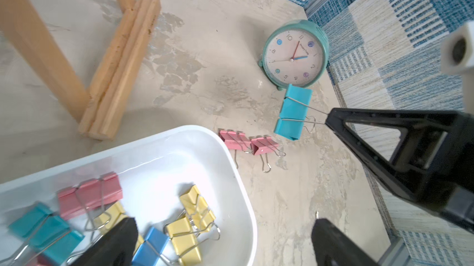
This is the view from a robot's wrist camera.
If this photo were printed on thin paper and viewed through the back against a light, would the yellow clip at (203, 217) appear to the right or left of the teal clock? Right
Suppose the teal clock gets packed so it sits right over the pink binder clip at (94, 190). In the photo, does the teal clock move left or right? Left
If rows were numbered upward starting from the bottom edge, which of the yellow clip at (203, 217) or the teal clock would be in a lower-numbered row? The yellow clip
Does `assert z(the teal clock) >= z(the yellow clip at (203, 217))` pass, with z the distance along the camera's optical axis? Yes
Turn the photo upside down with a half-turn. Is the yellow clip at (203, 217) then to the left or right of the pink binder clip at (94, 190)? Left
